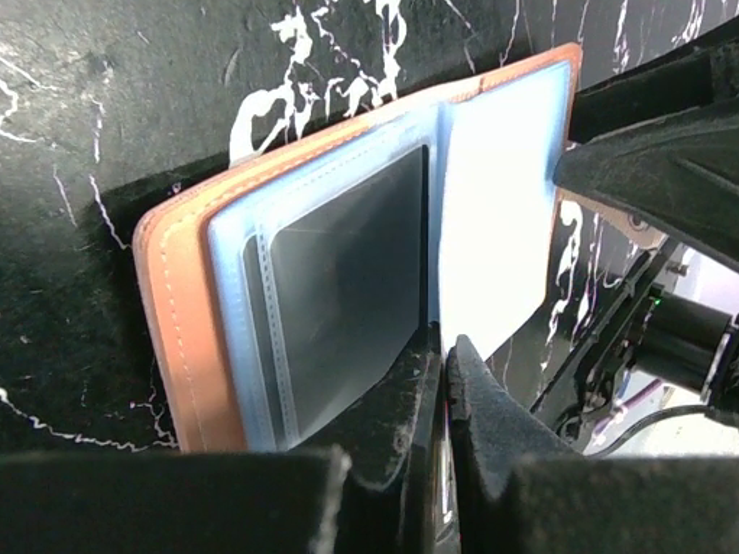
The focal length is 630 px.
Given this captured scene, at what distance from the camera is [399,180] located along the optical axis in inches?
5.81

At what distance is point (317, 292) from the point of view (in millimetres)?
135

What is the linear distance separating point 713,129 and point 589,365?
0.779 feet

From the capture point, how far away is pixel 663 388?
1.658ft

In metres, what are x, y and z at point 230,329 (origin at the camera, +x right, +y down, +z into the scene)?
(-0.025, 0.009, 0.118)

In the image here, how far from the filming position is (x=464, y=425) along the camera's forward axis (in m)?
0.089

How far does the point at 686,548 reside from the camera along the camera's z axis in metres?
0.029

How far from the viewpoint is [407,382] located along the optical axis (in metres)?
0.110

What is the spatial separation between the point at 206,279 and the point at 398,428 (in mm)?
44

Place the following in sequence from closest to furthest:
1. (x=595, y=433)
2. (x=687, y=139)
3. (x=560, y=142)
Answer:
(x=687, y=139) < (x=560, y=142) < (x=595, y=433)

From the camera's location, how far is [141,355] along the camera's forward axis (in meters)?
0.117

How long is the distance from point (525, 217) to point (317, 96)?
94 mm

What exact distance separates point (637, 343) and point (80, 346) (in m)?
0.395

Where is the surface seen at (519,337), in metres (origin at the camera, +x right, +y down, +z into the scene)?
(0.067, 0.027, 0.270)

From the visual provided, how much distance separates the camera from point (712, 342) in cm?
39.9

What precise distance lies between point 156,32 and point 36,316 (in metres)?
0.046

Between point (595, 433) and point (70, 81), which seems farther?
point (595, 433)

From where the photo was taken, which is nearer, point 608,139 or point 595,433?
point 608,139

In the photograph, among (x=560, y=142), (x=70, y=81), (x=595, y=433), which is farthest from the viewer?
(x=595, y=433)

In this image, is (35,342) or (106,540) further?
(35,342)

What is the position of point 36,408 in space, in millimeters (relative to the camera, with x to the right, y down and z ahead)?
(-52, 21, 106)

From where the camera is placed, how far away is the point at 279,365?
0.434ft
